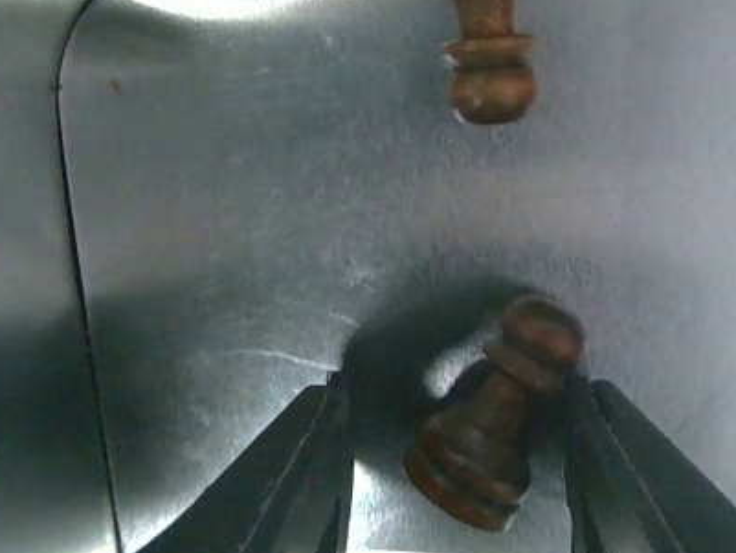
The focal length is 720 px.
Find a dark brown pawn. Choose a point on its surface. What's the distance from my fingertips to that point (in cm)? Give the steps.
Where the fingertips would meet: pixel (457, 421), depth ≈ 9.6 cm
Dark brown pawn: pixel (467, 462), depth ≈ 9.0 cm
Forward = object depth − fingertip depth = 9.0 − 9.6 = -0.6 cm
Right of the fingertips ≈ 0.1 cm
Down from the fingertips ≈ 0.3 cm
Total distance = √(forward² + right² + down²) = √((-0.6)² + 0.1² + 0.3²) = 0.7 cm
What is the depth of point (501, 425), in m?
0.092
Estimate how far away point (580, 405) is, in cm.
8.5
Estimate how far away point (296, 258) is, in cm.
9.9
